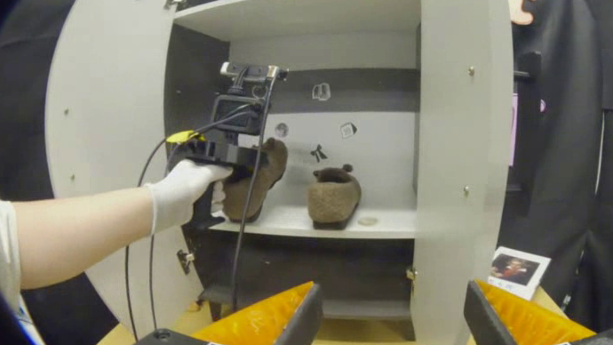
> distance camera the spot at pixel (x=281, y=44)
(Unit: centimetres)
68.6 cm
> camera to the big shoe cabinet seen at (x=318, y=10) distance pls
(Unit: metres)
0.477 m
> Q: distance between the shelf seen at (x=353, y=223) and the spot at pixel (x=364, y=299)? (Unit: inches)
7.5 in
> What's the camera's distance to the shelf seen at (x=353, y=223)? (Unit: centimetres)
47.8 cm
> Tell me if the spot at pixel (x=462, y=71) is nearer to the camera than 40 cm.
yes
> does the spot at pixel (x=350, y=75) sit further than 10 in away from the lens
yes
